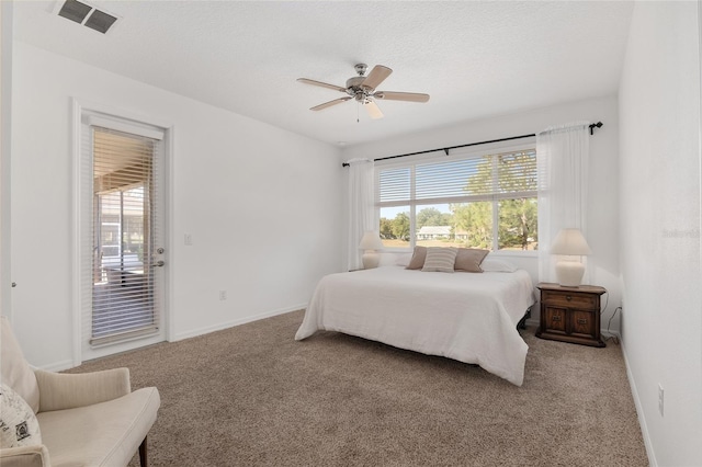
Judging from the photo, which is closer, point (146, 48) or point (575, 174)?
point (146, 48)

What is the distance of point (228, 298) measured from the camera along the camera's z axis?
412cm

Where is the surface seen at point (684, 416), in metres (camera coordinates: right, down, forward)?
(1.11, 0.61, 1.12)

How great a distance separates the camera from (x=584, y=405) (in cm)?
215

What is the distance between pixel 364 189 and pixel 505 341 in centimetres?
351

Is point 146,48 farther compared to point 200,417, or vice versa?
point 146,48

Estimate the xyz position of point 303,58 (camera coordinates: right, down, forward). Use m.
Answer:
(-0.40, -1.48, 2.85)

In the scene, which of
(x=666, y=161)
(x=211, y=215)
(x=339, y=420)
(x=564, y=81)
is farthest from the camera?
(x=211, y=215)

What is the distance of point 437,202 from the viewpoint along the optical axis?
4.97 metres

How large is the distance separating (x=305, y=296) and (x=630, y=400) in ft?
12.8

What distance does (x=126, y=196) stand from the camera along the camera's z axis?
3.34 metres

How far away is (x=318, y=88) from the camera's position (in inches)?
135

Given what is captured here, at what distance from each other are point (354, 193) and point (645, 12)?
410cm

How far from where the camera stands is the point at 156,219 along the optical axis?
3.57 meters

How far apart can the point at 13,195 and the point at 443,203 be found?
4592 millimetres

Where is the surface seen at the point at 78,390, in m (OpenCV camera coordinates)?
(-1.18, 0.68, 1.46)

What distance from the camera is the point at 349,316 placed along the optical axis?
3342mm

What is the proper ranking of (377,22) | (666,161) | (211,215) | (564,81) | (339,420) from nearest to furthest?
(666,161) → (339,420) → (377,22) → (564,81) → (211,215)

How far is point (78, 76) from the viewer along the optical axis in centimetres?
293

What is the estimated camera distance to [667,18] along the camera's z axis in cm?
133

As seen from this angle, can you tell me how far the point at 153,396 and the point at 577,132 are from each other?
4.52 metres

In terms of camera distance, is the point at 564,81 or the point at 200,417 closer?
the point at 200,417

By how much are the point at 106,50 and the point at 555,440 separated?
415cm
